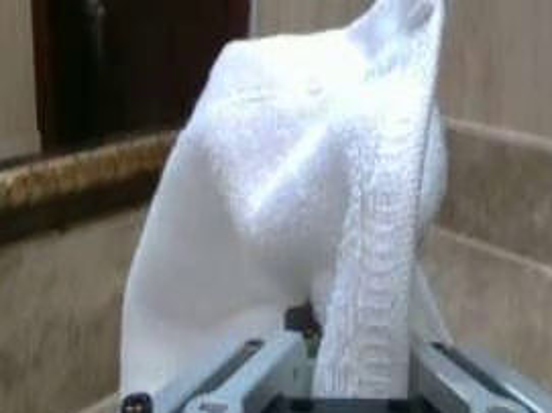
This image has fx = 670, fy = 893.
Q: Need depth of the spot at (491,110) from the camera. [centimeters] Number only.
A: 84.3
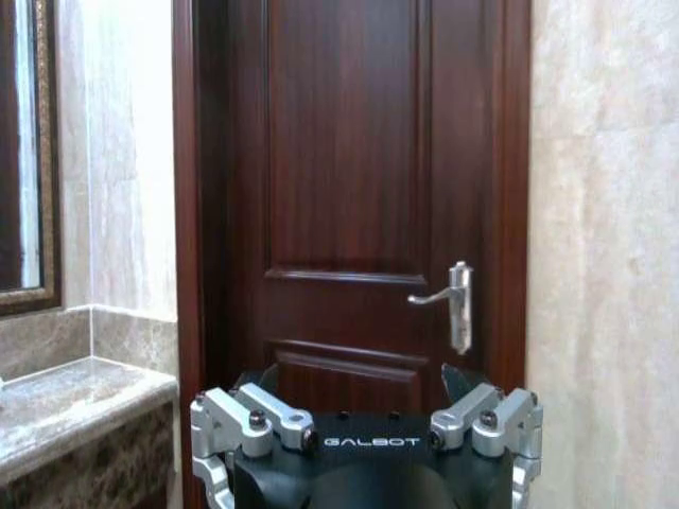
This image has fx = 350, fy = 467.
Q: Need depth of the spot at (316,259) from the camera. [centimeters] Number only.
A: 87.1
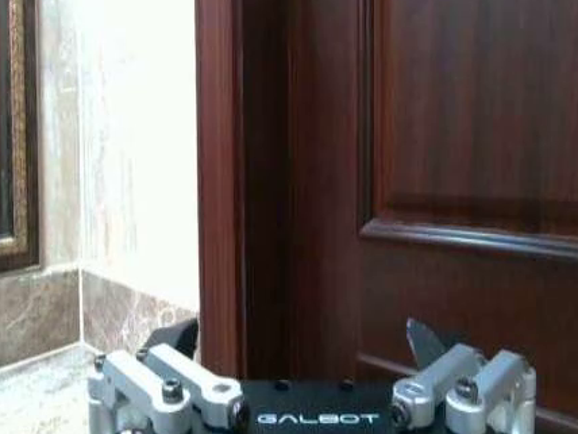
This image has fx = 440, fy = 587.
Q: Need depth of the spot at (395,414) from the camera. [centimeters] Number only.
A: 13.2
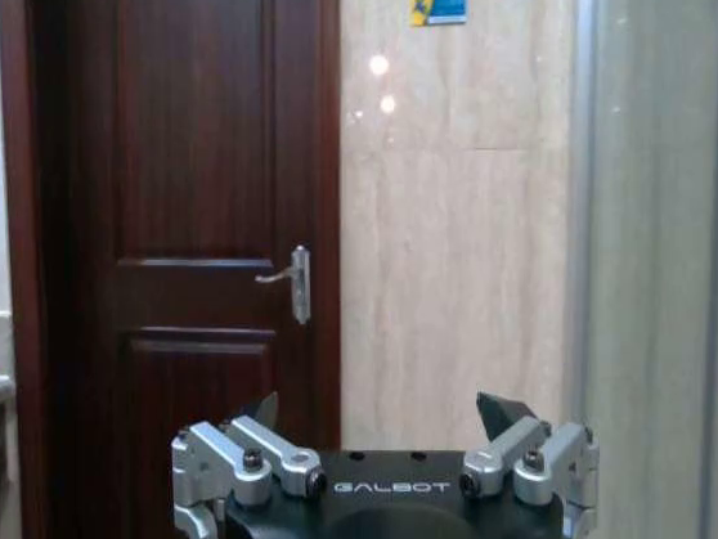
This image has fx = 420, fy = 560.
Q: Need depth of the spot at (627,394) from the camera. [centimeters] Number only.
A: 84.6
